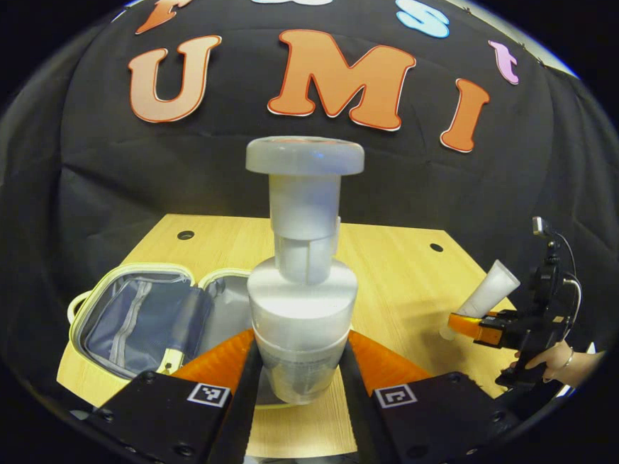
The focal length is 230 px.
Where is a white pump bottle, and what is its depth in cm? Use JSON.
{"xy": [303, 285], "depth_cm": 8.9}
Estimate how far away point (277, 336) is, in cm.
9.0
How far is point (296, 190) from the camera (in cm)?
7.0
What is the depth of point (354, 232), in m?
0.789
